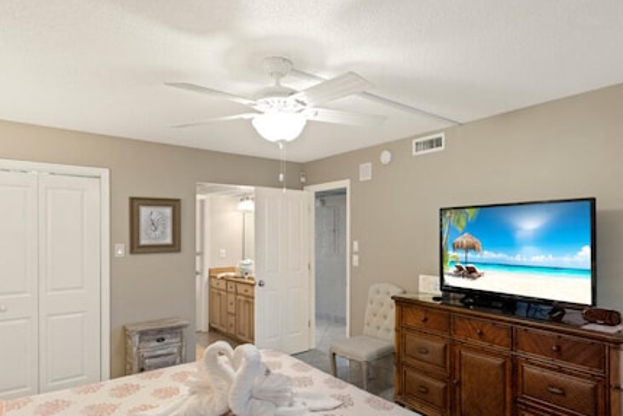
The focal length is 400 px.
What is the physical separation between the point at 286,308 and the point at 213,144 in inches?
81.0

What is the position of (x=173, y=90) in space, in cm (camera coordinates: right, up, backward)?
(-91, 77, -282)

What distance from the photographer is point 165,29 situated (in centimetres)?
200

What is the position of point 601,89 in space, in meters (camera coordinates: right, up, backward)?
(1.92, 0.78, -2.52)

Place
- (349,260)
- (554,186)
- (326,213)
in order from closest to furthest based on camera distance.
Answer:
(554,186)
(349,260)
(326,213)

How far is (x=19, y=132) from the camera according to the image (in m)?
3.68

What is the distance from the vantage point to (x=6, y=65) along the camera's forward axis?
2492 millimetres

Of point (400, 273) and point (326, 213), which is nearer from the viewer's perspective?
point (400, 273)

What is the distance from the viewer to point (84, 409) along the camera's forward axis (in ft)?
6.26

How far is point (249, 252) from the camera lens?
645 cm

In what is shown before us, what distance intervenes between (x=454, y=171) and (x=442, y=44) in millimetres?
1626

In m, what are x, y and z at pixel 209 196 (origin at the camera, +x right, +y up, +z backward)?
(-1.44, 0.14, -5.87)

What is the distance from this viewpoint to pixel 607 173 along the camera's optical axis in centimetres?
246

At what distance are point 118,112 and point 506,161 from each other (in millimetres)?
3080

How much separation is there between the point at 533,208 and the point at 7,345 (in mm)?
4325

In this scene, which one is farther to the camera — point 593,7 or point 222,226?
point 222,226

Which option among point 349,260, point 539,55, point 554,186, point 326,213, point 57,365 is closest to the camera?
point 539,55

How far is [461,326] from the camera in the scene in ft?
8.75

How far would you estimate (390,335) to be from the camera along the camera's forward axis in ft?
11.9

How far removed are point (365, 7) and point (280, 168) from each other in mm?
3484

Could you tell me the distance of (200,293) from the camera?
19.9 ft

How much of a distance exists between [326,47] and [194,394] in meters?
1.84

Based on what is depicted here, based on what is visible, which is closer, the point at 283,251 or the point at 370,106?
the point at 370,106
